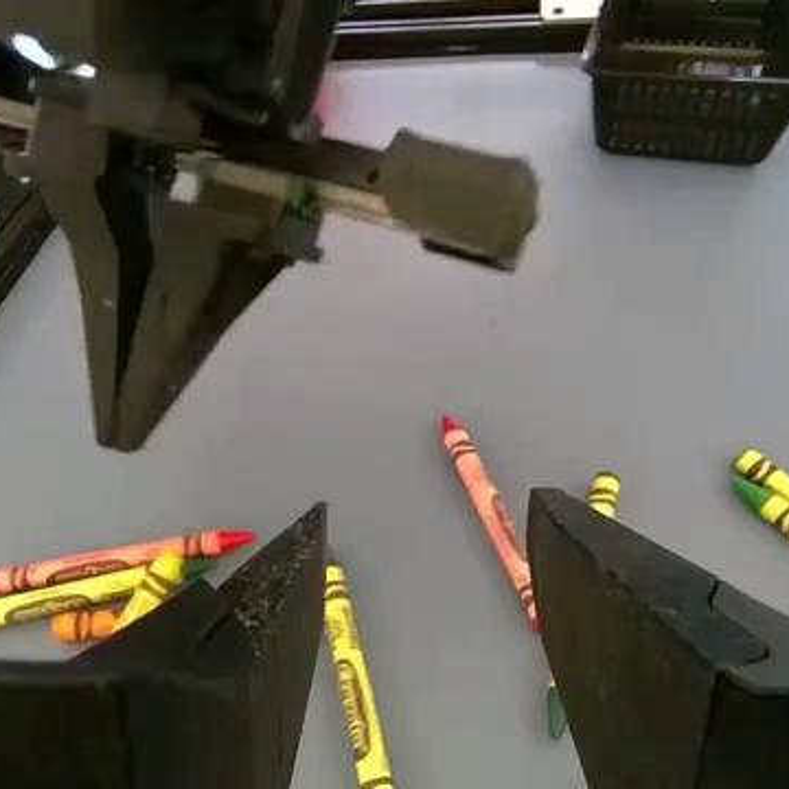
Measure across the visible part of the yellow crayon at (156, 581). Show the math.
Physical size ~ 2.8 cm
Opposite edges: (116, 622), (180, 559)
Size in pixels = sqrt((180 - 116)**2 + (622 - 559)**2) = 90 px
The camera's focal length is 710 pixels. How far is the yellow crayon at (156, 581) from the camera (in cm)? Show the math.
Depth = focal length * physical size / size in pixels = 710 * 2.8 / 90 = 22.1 cm
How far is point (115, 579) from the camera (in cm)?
23.8
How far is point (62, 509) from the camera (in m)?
0.268
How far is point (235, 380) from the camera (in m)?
0.306
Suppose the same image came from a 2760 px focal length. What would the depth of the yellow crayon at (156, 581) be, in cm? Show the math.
Depth = focal length * physical size / size in pixels = 2760 * 2.8 / 90 = 85.9 cm
